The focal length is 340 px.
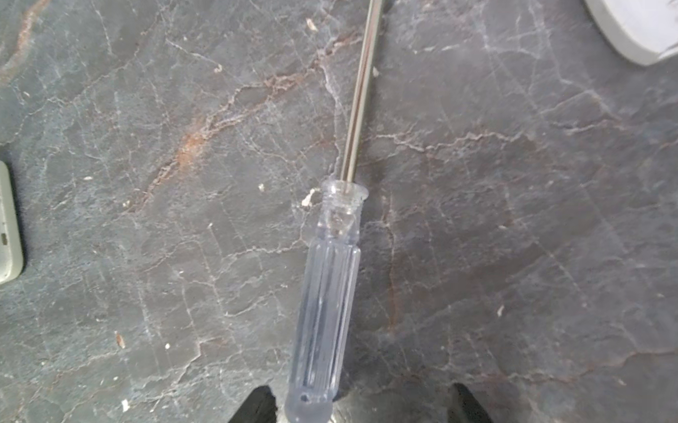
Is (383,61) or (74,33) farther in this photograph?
(74,33)

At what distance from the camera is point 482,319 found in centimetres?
10.2

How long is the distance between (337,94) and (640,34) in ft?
0.296

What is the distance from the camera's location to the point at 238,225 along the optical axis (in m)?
0.132

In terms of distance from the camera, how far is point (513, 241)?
10.1cm

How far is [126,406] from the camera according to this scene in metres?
0.145

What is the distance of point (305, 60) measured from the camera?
12.7 centimetres

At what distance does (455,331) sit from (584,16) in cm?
9.9

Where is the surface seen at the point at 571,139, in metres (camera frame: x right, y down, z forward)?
(0.070, -0.020, 0.097)

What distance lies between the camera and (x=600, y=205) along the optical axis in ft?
0.307

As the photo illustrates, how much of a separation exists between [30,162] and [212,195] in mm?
102

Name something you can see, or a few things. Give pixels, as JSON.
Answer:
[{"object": "clear-handled screwdriver", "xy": [326, 295]}]

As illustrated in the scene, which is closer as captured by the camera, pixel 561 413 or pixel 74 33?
pixel 561 413

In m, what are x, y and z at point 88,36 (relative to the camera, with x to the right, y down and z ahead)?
(-0.112, -0.074, 0.162)

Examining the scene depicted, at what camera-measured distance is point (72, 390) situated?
0.155 meters

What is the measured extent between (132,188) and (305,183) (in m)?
0.079

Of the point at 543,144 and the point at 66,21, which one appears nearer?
the point at 543,144

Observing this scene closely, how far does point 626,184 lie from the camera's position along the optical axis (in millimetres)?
92
